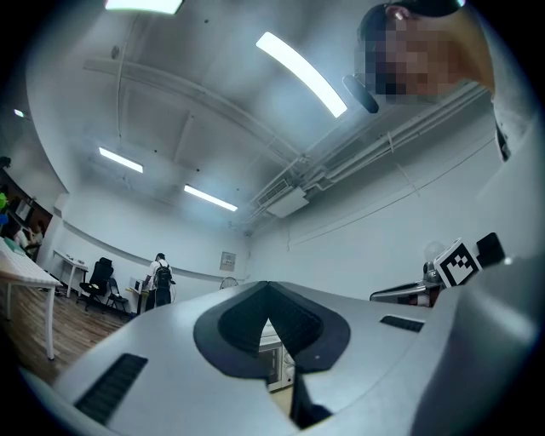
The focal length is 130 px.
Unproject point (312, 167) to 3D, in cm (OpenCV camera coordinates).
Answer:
(81.9, -97.6, 232.9)

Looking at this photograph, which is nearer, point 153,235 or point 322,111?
point 322,111

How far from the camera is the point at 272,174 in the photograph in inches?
111.59

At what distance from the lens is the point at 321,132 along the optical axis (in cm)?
202.2

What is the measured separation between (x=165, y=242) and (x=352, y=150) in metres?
5.006

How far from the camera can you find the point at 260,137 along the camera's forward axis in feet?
7.003

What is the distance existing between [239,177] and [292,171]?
124.0 centimetres

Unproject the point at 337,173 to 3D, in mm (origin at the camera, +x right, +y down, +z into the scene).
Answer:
(1091, -723, 1893)

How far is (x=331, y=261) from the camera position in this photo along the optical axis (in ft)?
6.894

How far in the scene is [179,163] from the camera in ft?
7.902

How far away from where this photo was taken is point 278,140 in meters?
2.199

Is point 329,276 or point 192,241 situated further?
point 192,241

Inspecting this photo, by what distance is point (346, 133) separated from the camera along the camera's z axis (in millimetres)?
1968

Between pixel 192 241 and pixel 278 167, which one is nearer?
pixel 278 167

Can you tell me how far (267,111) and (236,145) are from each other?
849 millimetres

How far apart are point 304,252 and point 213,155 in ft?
9.187

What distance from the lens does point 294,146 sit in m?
2.307

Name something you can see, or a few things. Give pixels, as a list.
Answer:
- oven [275, 358]
